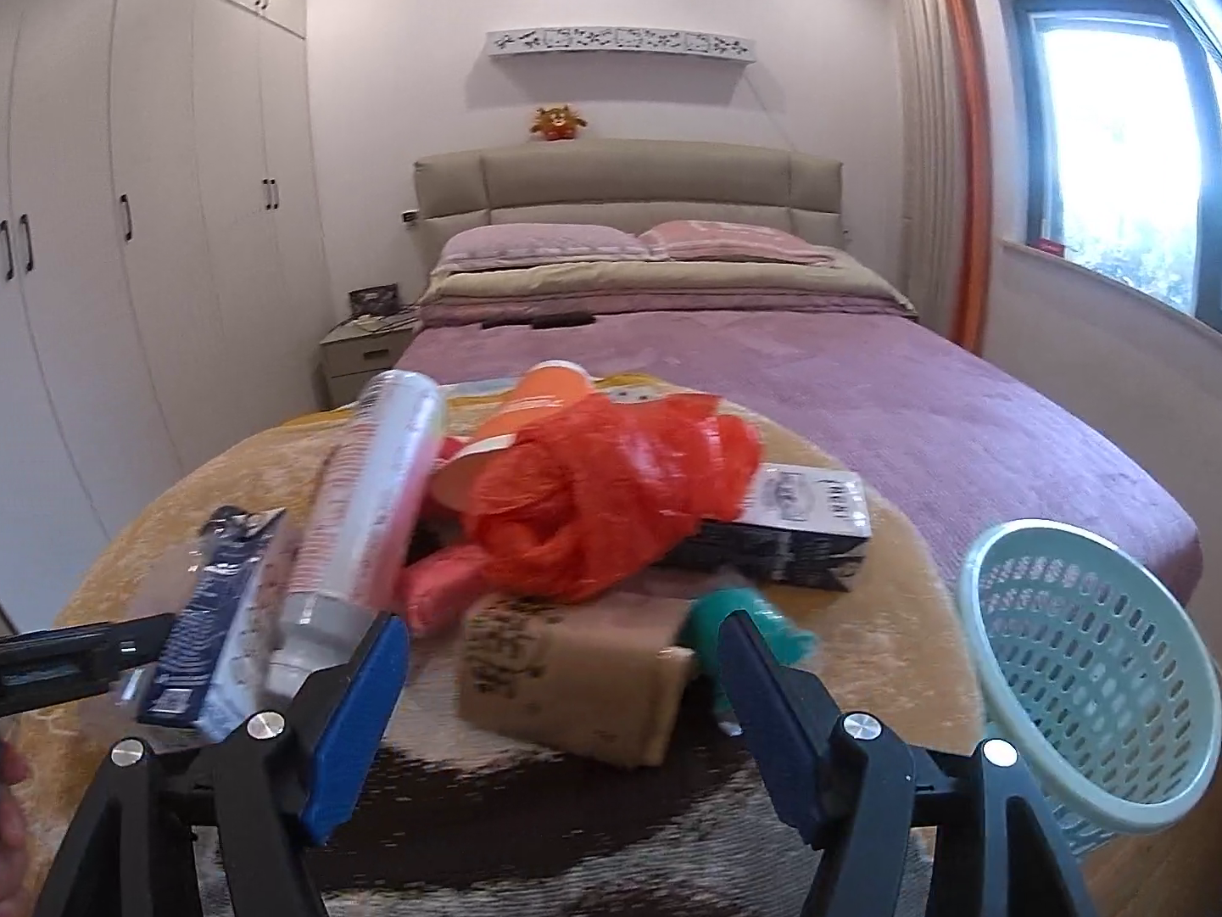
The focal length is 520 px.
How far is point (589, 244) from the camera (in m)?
1.601
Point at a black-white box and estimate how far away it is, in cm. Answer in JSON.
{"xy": [790, 518], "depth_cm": 23.2}
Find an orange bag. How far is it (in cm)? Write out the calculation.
Location: (602, 502)
Edges: (568, 408), (653, 561)
Apparent size = √((653 - 568)² + (561 - 408)²) = 175 px
Physical size ≈ 6.9 cm
Depth = focal length · physical size / apparent size = 520 · 6.9 / 175 = 20.5 cm
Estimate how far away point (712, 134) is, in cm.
191.6
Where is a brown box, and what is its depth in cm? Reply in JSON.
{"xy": [578, 670], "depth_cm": 17.3}
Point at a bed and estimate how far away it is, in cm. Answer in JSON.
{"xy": [739, 346], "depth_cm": 121.0}
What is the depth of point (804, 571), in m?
0.234
